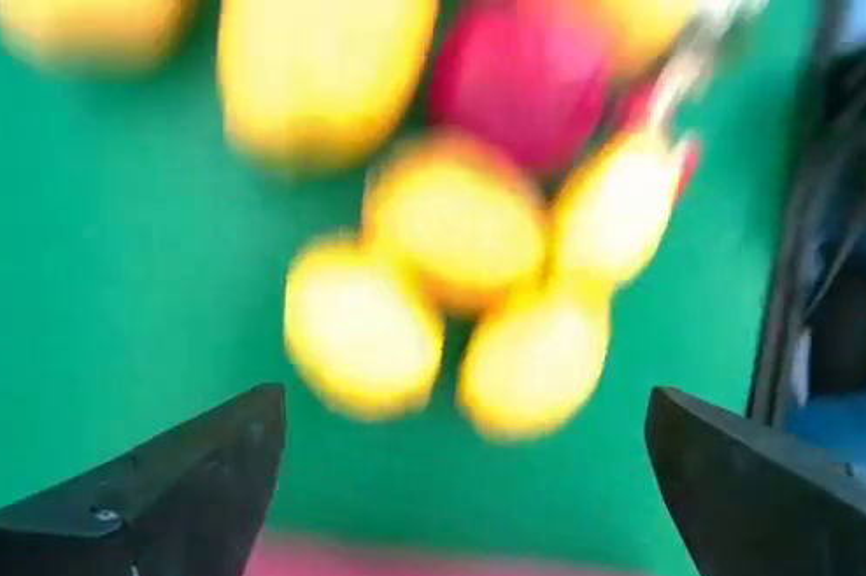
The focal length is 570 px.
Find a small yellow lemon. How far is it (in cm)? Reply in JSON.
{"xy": [535, 356], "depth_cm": 22.4}
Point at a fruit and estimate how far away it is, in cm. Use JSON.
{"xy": [321, 60], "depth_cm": 18.3}
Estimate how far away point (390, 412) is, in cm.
25.9
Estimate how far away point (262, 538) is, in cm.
25.3
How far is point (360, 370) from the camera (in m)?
0.213
